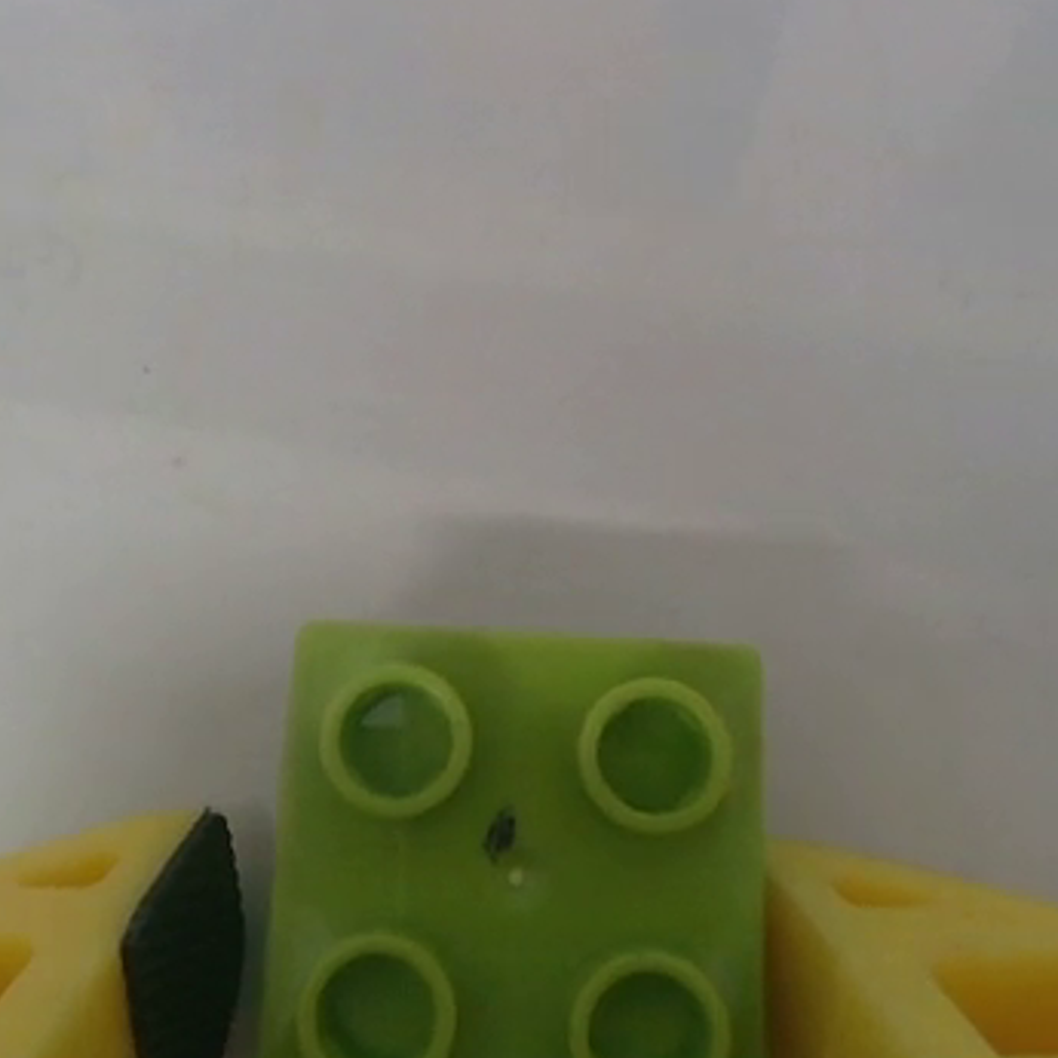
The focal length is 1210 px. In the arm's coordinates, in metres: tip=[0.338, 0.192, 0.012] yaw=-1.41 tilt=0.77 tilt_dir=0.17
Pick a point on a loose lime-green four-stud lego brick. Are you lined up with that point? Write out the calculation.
Loose lime-green four-stud lego brick: pixel (522, 887)
Spot straight below the gripper: (483, 872)
Gap right in the picture ≈ 0.003 m
Gap up in the picture ≈ 0.000 m
Picture right, in the arm's axes = (cos(yaw), sin(yaw)) = (cos(-1.41), sin(-1.41)) = (0.160, -0.987)
Picture up, in the arm's axes = (-sin(yaw), cos(yaw)) = (0.987, 0.160)
Move = gap right × picture right + gap up × picture up = 0.003 × (0.160, -0.987) + 0.000 × (0.987, 0.160) = (0.000, -0.003) m
New position = tip + move = (0.338, 0.192) + (0.000, -0.003) = (0.338, 0.189) m
Length of the move = √(0.000² + (-0.003)²) = 0.003 m
Lined up (within 0.02 m)? 0.003 < 0.02, so yes
